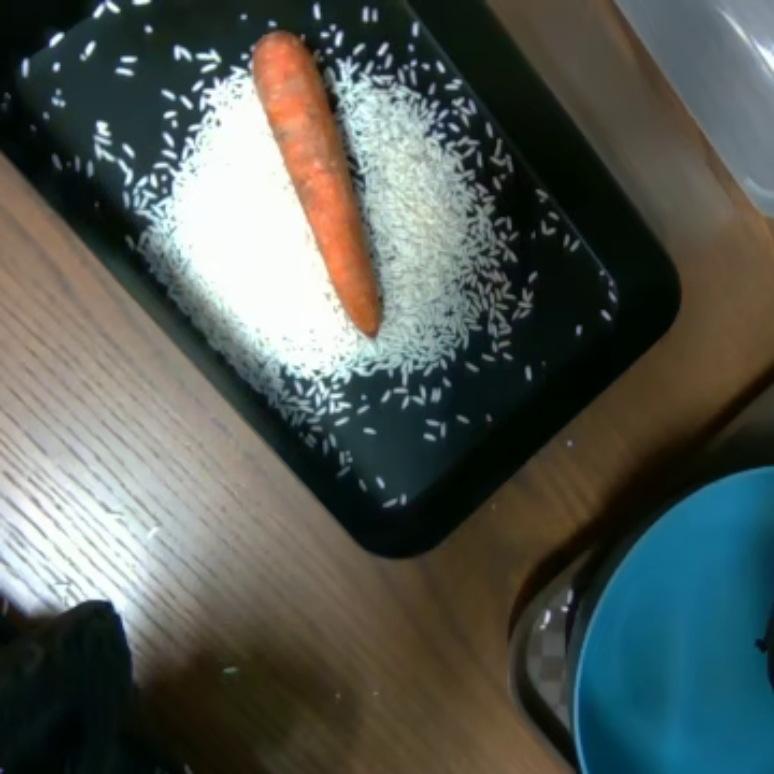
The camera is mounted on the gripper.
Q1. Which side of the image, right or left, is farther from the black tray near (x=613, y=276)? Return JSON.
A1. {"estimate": "left"}

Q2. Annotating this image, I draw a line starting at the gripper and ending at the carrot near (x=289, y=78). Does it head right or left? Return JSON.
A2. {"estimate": "left"}

